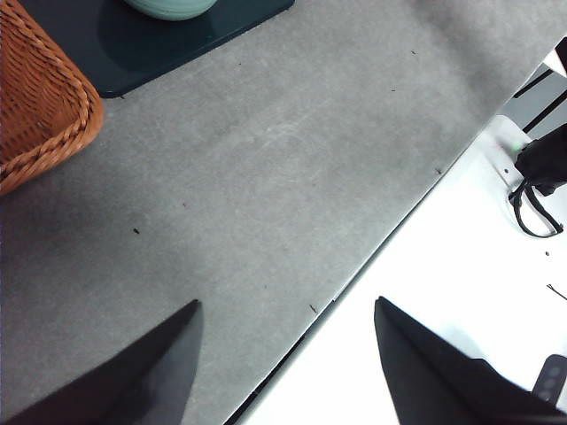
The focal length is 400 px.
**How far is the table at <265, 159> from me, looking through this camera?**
~14.9 inches

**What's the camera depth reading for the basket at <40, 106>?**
~11.9 inches

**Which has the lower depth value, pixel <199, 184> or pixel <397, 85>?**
Pixel <199, 184>

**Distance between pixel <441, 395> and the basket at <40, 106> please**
~13.0 inches

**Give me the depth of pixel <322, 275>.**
~14.1 inches

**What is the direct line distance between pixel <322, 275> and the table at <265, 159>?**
~4.7 inches

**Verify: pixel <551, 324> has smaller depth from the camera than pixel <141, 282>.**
No

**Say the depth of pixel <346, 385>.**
~13.1 inches

